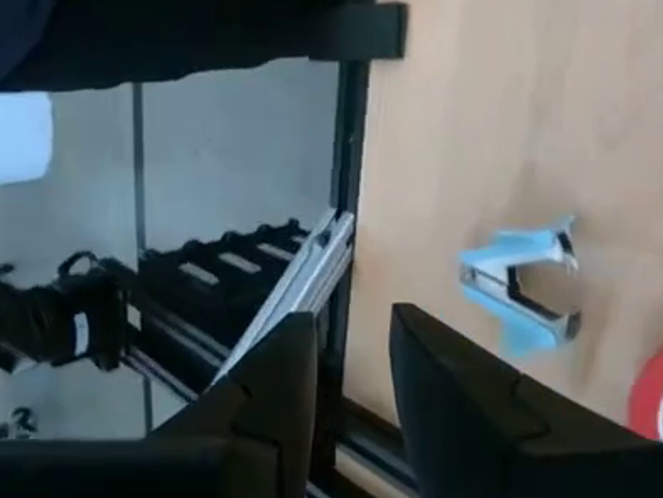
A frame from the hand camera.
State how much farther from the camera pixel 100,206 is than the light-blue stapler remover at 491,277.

My estimate is 72 in.

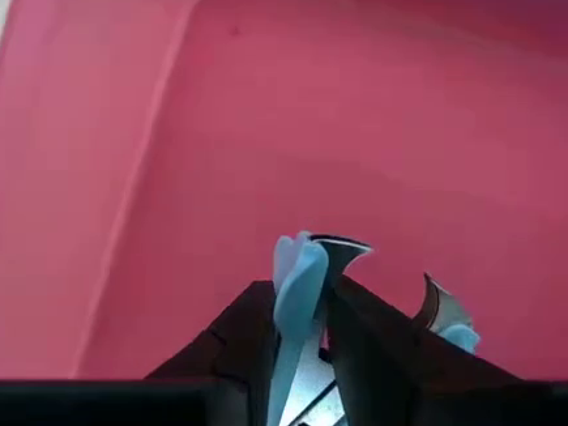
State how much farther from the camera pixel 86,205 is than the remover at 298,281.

My estimate is 2 in.

